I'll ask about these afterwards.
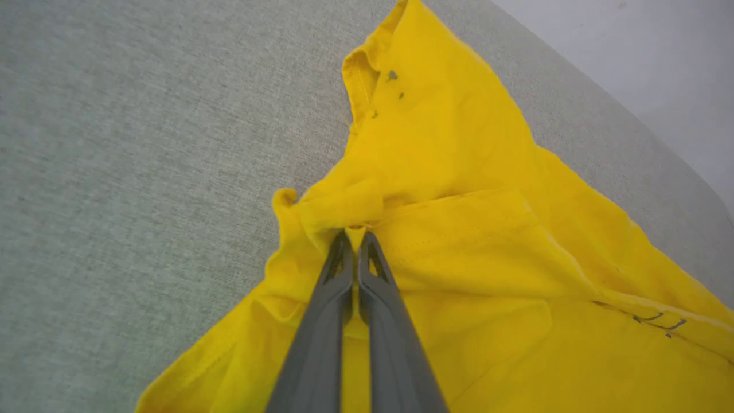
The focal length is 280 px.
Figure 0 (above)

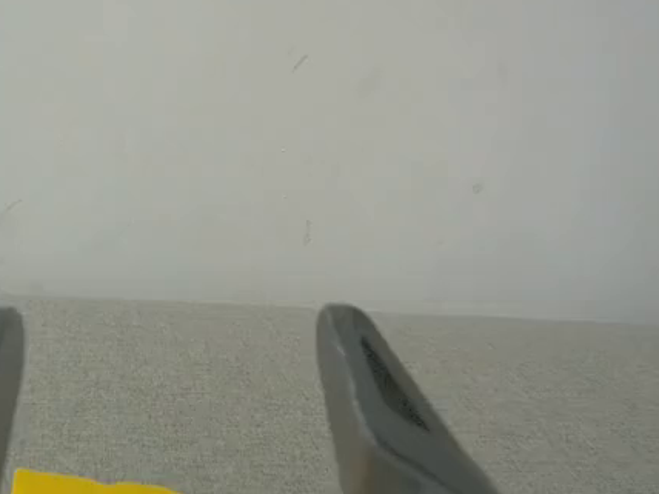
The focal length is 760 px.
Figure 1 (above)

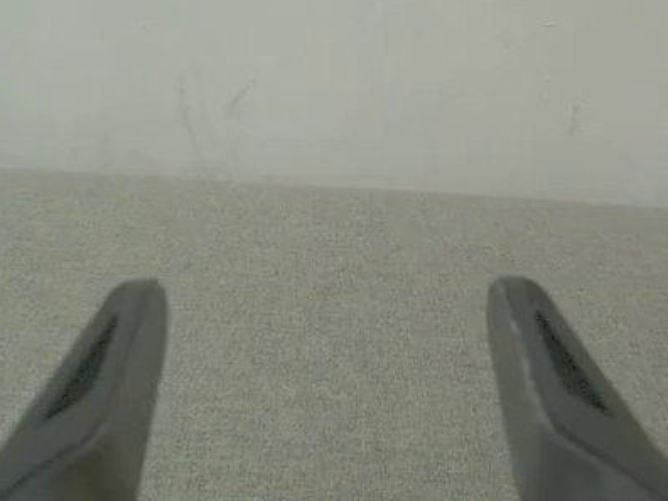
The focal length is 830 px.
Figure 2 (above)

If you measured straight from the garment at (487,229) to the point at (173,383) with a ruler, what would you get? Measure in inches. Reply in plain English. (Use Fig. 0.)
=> The garment at (487,229) and the point at (173,383) sit about 4.7 in from each other.
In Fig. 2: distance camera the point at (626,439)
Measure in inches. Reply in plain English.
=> The scene depth at the point at (626,439) is 3.1 in.
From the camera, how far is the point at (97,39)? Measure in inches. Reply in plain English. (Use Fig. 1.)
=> The distance between the lens and the point at (97,39) is 19.5 in.
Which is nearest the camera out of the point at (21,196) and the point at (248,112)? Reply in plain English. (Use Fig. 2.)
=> Comparing how far the point at (21,196) and the point at (248,112) are from the camera, the nearer is the point at (21,196).
